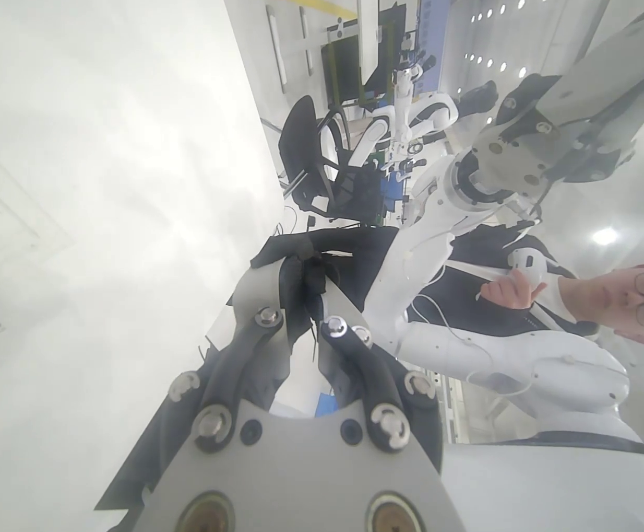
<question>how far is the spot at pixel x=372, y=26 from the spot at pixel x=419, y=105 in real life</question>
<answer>0.705 m</answer>
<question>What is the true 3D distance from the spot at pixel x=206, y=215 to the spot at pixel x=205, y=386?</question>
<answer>0.369 m</answer>
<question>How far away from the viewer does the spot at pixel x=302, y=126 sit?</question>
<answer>1.179 m</answer>
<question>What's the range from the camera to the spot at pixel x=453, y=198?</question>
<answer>0.283 m</answer>
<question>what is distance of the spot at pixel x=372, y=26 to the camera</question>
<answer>1.855 m</answer>
